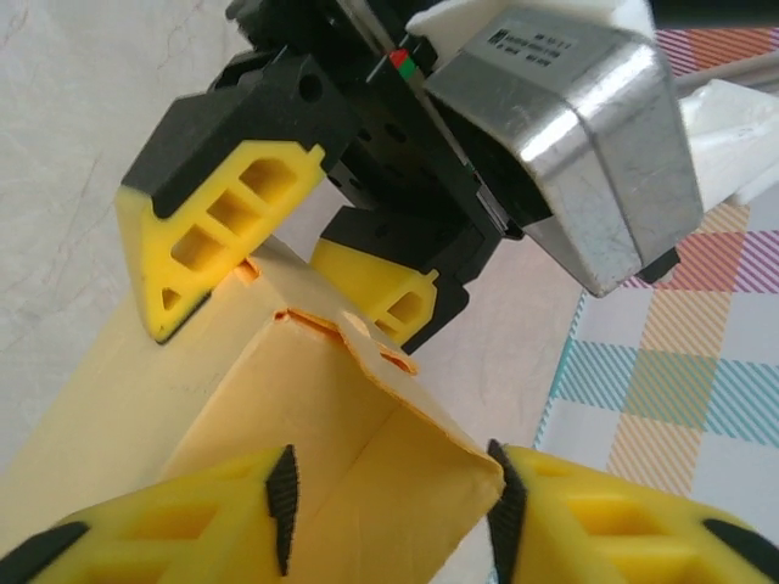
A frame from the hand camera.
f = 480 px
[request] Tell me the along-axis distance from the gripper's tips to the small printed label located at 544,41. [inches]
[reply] approximately 0.7 inches
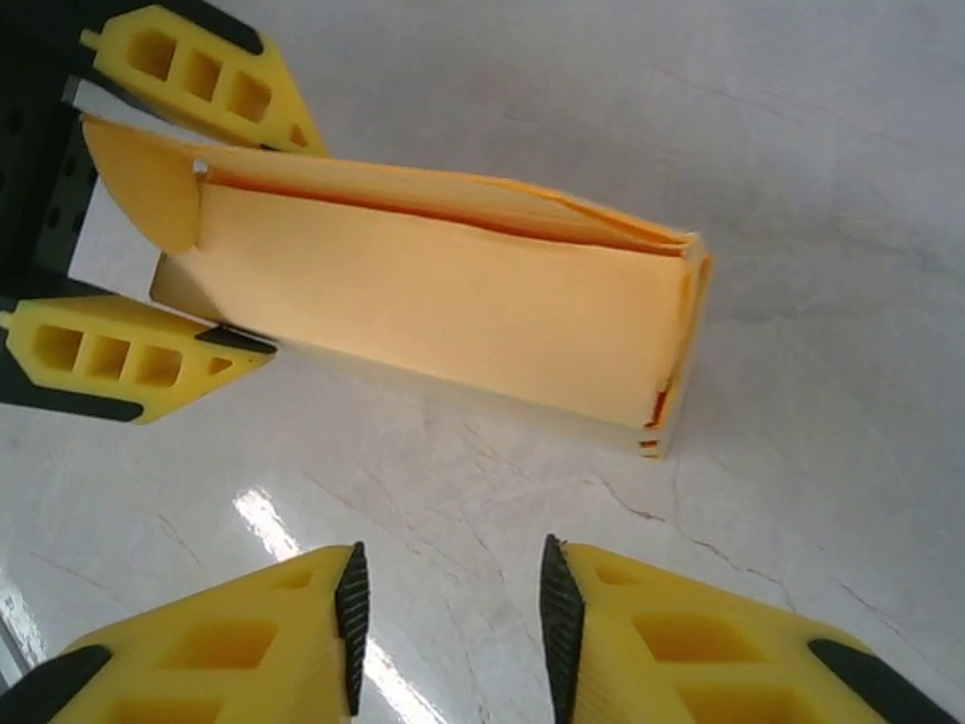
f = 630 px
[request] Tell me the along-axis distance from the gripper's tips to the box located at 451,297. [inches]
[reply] approximately 2.6 inches
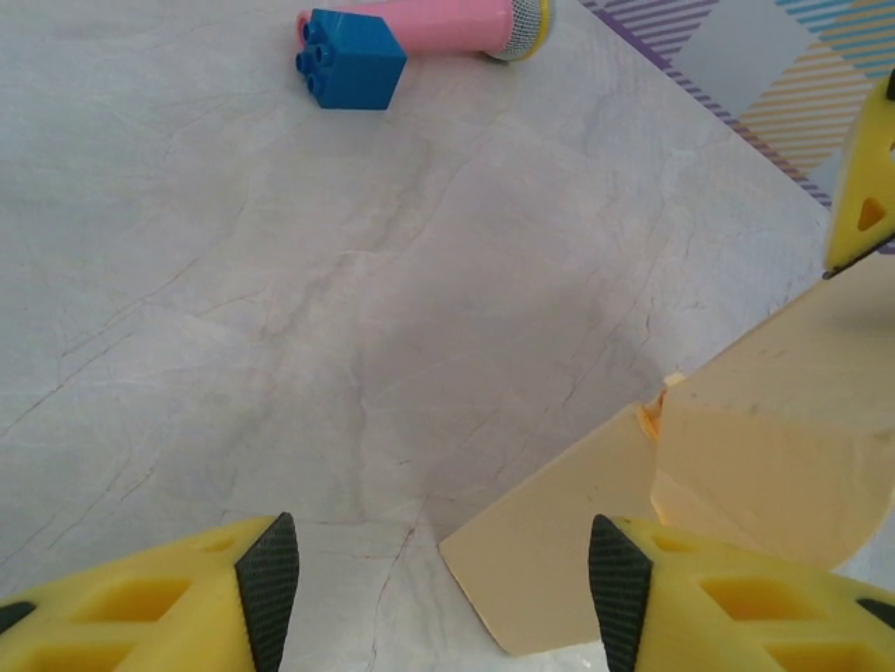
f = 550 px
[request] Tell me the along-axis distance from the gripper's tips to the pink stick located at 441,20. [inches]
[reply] approximately 11.5 inches
